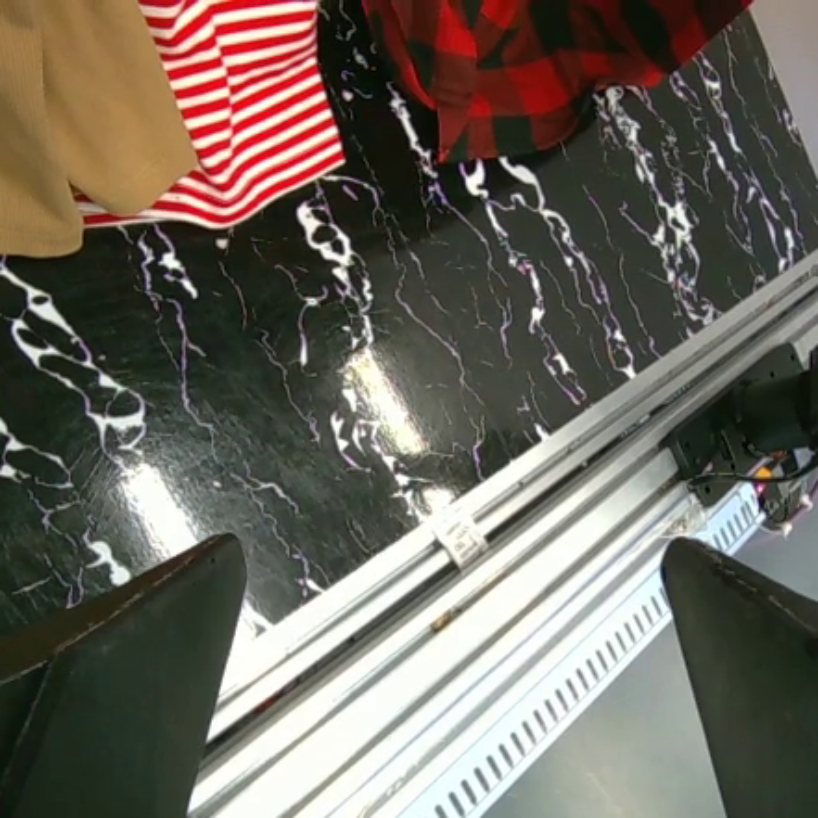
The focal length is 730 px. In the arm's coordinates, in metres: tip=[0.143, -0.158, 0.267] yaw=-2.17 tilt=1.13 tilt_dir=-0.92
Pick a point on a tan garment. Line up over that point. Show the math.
Tan garment: pixel (23, 101)
Where the gripper would land: (177, 557)
Error right in the image ≈ -0.088 m
Error up in the image ≈ 0.170 m
Image right, in the arm's axes = (cos(yaw), sin(yaw)) = (cos(-2.17), sin(-2.17)) = (-0.564, -0.826)
Image up, in the arm's axes = (-sin(yaw), cos(yaw)) = (0.826, -0.564)
Move = error right × image right + error up × image up = -0.088 × (-0.564, -0.826) + 0.170 × (0.826, -0.564) = (0.190, -0.023) m
New position = tip + move = (0.143, -0.158) + (0.190, -0.023) = (0.333, -0.181) m
Distance to move = √(0.190² + (-0.023)²) = 0.191 m
Lined up before moving (within 0.02 m)? 0.191 ≥ 0.02, so no
